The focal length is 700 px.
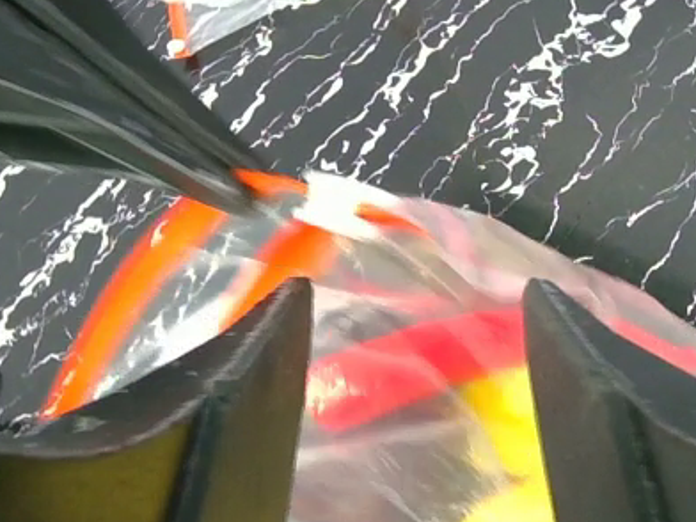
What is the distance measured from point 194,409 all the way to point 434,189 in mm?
418

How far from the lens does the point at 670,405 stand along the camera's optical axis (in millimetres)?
78

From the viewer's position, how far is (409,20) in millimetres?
577

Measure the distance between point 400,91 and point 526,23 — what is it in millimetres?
113

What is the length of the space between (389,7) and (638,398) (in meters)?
0.564

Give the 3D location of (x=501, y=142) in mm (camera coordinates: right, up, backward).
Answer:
(110, 84, -483)

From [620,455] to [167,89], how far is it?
0.121 metres

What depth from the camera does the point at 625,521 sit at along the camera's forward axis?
0.257 ft

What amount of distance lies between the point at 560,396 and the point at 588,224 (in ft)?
1.116

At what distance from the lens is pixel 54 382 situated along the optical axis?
55.0cm

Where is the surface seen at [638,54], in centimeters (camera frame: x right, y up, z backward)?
(20.8, 14.8, -47.0)

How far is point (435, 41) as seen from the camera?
55.4cm

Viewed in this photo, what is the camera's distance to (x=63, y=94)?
0.146 meters

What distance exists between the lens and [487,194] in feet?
1.540

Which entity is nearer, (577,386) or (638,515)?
(638,515)

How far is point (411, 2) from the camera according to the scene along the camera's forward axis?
0.586 metres

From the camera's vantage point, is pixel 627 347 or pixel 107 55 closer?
pixel 627 347

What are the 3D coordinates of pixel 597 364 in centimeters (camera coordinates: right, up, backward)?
(3.4, -1.4, -9.4)

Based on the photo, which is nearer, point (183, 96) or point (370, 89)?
point (183, 96)

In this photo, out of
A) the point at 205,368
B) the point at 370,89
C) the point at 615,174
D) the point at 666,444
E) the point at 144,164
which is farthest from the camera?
the point at 370,89

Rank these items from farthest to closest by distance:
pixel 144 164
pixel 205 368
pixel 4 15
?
pixel 144 164, pixel 4 15, pixel 205 368

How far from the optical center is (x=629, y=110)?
0.454 metres

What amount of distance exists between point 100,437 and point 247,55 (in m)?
0.605
